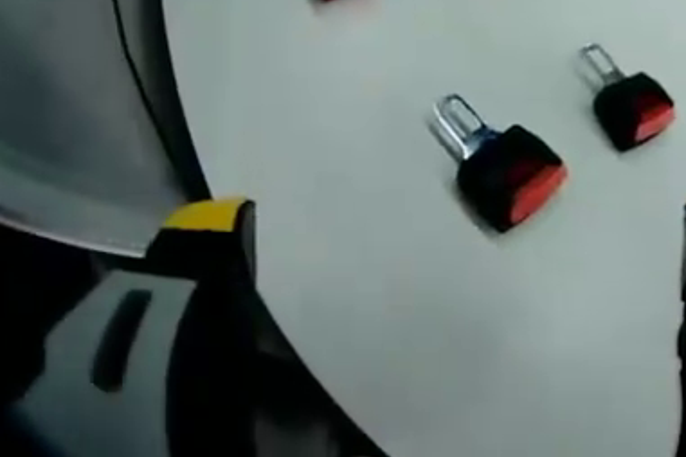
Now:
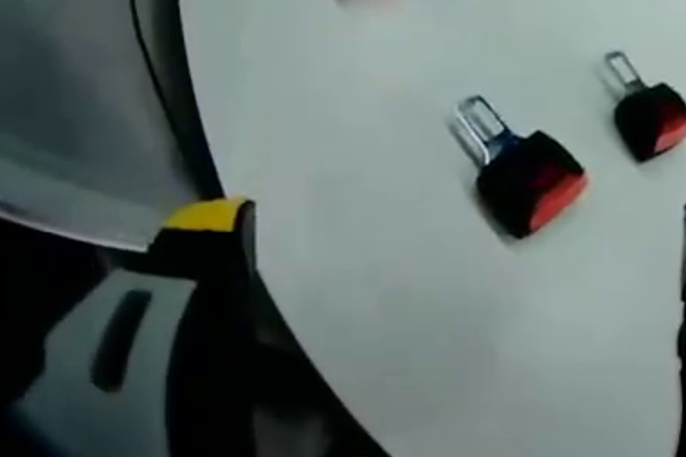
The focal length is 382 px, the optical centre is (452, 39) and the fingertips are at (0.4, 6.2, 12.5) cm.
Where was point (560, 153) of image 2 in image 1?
[538, 146]
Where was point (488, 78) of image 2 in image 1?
[465, 76]
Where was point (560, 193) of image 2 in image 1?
[540, 185]
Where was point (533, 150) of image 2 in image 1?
[511, 144]
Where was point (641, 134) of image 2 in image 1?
[621, 124]
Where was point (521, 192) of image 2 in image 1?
[500, 185]
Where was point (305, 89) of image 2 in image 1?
[286, 94]
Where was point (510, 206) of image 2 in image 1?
[491, 200]
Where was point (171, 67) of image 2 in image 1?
[158, 80]
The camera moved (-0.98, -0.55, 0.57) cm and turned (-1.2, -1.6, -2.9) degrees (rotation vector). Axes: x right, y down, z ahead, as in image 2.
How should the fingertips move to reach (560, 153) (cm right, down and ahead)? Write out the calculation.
In image 1: (538, 146)
Lens distortion: too large to triangulate
Estimated depth ≈ 19.9 cm
Right of the camera ≈ 6.0 cm
Down from the camera ≈ 6.3 cm
From the fingertips = (right, down, depth) − fingertips = (6.0, 6.3, 19.9) − (0.4, 6.2, 12.5) = (5.6, 0.1, 7.4) cm
Between the fingers? no
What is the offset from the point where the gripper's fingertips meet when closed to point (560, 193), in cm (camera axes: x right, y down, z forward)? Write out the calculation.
In image 1: (540, 185)
Lens distortion: too large to triangulate
Estimated depth ≈ 18.4 cm
Right of the camera ≈ 5.7 cm
Down from the camera ≈ 8.1 cm
From the fingertips = (right, down, depth) − fingertips = (5.7, 8.1, 18.4) − (0.4, 6.2, 12.5) = (5.3, 1.9, 5.9) cm
Between the fingers? no
